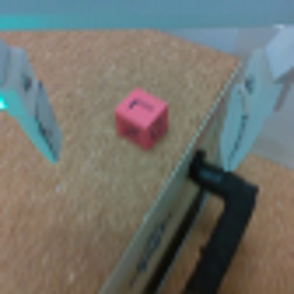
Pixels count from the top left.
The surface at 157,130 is 1.7 centimeters above the table.
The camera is 28.1 centimeters above the table.
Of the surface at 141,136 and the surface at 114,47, the surface at 141,136 is higher.
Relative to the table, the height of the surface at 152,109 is 3.5 centimeters.
